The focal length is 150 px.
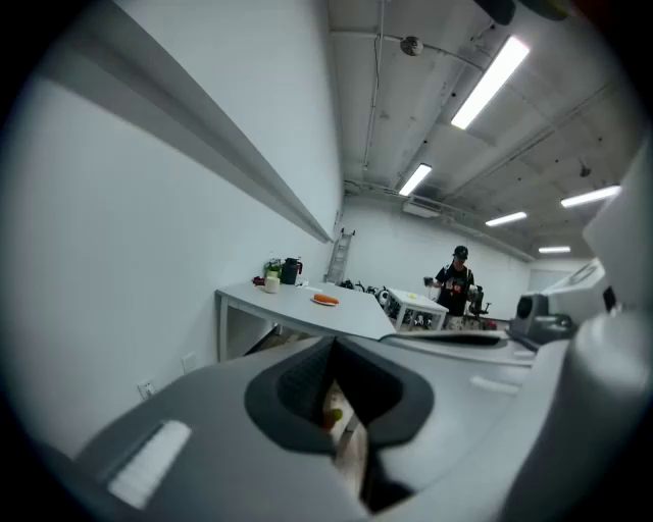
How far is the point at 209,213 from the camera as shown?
58.3 cm

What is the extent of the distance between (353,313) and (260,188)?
0.999 meters

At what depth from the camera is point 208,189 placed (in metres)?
0.536

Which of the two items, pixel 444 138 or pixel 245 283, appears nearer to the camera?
pixel 245 283

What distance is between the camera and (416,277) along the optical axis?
159.25 inches

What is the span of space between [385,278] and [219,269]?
13.476ft

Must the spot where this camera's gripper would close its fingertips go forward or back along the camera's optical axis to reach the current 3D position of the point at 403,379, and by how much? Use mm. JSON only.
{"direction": "back", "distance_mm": 61}

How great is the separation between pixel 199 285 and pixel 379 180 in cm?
417.0

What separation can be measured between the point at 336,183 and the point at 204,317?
2748mm

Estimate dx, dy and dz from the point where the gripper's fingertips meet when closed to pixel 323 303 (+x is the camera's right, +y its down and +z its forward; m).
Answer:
(-0.039, 0.212, 0.842)

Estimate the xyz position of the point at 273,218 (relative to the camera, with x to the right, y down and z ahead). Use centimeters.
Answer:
(-44.3, -34.6, 118.2)

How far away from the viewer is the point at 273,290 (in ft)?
3.026

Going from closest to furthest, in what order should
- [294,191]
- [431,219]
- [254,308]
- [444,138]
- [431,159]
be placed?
[254,308] < [294,191] < [444,138] < [431,159] < [431,219]

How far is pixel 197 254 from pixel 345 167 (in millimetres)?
3502

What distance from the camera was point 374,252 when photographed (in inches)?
167.95

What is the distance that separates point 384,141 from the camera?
2.239 m

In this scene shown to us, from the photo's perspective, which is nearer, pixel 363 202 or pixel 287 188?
pixel 287 188

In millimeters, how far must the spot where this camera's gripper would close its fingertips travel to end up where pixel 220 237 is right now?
831

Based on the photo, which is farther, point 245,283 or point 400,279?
point 400,279

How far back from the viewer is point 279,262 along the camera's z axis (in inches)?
50.24

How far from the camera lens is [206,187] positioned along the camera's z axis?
1.709 feet

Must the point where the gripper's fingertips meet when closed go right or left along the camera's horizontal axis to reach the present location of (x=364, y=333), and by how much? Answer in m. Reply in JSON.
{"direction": "right", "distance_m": 0.157}

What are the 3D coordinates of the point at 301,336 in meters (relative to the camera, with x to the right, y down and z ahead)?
(-0.332, 0.921, 1.747)

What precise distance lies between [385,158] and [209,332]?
144.94 inches

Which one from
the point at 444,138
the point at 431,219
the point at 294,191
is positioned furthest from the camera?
the point at 431,219

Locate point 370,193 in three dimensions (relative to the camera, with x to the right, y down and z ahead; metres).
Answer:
(1.228, -2.000, 4.206)

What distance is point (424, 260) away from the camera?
13.207ft
